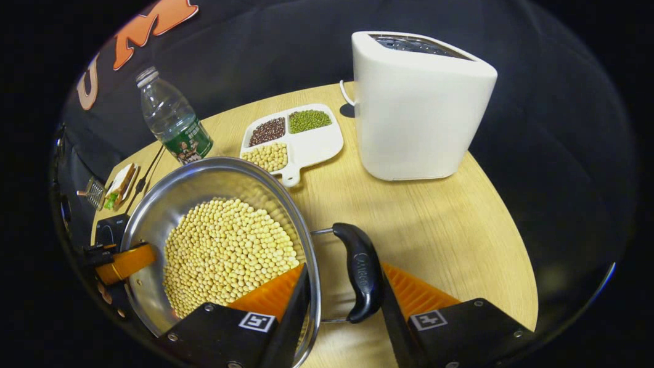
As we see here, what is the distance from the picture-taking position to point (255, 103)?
1.404 ft

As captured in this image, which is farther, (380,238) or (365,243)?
(380,238)

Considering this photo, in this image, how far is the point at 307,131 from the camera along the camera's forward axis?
27.4 cm

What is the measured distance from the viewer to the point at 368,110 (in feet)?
0.50

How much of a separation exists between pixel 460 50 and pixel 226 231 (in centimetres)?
34.2

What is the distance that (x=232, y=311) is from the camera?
67 mm

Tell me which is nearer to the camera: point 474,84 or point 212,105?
point 474,84

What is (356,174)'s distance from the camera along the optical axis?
0.757 ft

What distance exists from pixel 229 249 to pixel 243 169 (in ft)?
0.33

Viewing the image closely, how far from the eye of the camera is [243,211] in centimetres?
21.0

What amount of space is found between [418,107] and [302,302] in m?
0.17

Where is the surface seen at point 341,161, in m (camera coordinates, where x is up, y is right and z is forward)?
(0.033, 0.018, 0.247)

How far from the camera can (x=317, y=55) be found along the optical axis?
15.79 inches

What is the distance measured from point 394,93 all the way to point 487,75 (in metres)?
0.09

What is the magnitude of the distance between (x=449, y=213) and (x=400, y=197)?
58 millimetres

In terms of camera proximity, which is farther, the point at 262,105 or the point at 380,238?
the point at 262,105

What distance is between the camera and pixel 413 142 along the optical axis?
0.16 meters

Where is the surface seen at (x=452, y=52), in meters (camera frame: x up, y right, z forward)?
(0.157, 0.127, 0.130)

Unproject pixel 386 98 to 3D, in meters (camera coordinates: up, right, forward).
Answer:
(0.072, 0.043, 0.131)

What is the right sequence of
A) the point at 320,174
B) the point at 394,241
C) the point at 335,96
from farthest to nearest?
the point at 335,96
the point at 320,174
the point at 394,241

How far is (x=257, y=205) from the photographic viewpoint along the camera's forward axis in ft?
0.67

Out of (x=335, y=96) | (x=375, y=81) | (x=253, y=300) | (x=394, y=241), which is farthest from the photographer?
(x=335, y=96)

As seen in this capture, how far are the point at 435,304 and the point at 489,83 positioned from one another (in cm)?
17.9
